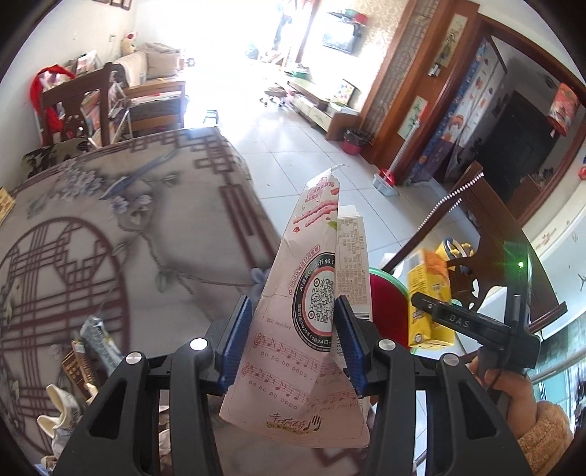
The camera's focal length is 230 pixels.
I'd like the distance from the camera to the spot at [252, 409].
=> around 0.09 m
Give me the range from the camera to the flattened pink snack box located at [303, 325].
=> around 0.10 m
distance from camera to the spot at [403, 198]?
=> around 2.00 m
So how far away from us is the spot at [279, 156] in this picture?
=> around 1.88 m
